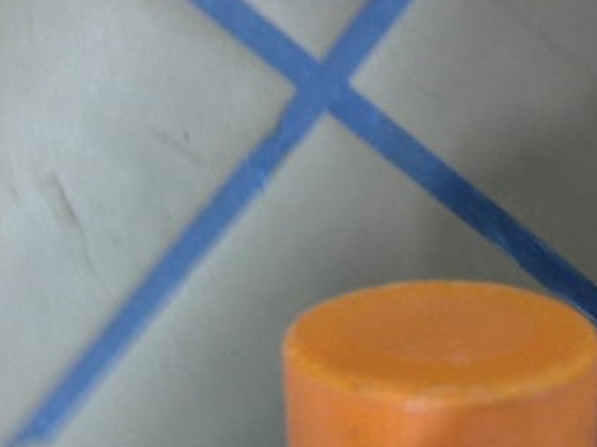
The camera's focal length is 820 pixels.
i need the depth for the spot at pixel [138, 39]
23.5 centimetres
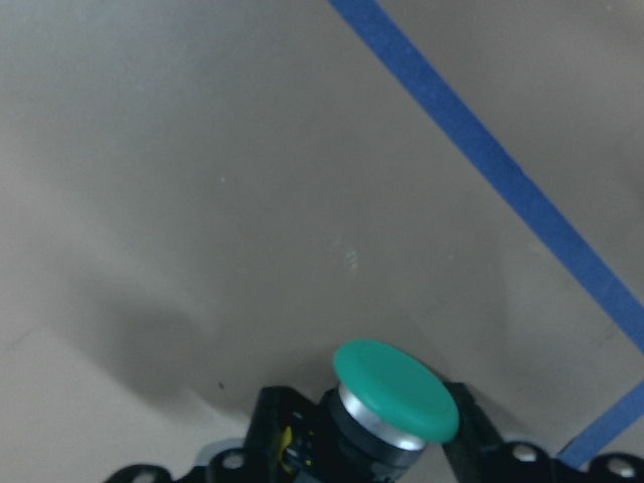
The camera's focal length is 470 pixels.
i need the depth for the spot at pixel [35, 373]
14.9 centimetres
